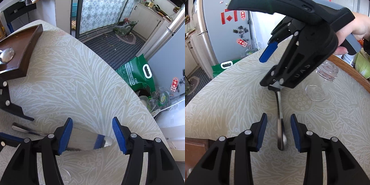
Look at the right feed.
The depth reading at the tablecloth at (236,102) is 5.6 inches.
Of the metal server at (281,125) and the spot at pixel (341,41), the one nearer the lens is the spot at pixel (341,41).
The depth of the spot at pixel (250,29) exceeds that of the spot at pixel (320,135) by 19.2 inches.
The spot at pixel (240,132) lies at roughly 4.4 inches from the camera.
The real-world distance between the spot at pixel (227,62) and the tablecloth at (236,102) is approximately 21.7 inches.
